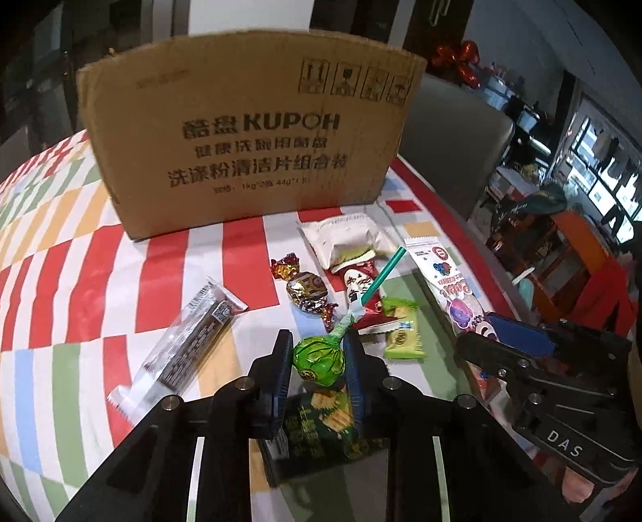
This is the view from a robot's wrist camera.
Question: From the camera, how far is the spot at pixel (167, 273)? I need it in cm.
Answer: 15.9 centimeters

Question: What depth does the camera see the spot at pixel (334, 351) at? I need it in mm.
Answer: 108 millimeters

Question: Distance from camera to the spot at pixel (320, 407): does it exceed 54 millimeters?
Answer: Yep

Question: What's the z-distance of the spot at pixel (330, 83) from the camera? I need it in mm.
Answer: 126 millimeters

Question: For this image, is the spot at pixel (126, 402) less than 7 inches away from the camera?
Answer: Yep

